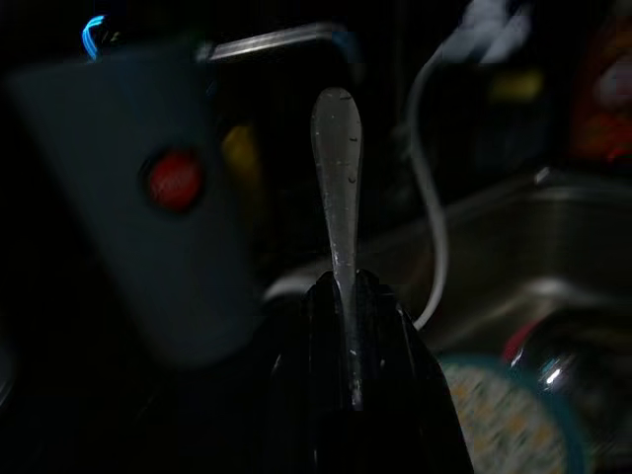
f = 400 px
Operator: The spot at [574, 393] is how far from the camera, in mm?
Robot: approx. 452mm
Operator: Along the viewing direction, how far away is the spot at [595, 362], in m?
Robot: approx. 0.447m
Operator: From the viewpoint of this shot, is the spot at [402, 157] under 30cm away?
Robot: no
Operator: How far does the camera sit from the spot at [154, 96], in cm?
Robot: approx. 25.3cm
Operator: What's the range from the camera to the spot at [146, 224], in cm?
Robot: approx. 28.1cm
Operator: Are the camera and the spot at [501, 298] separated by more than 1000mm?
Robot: no
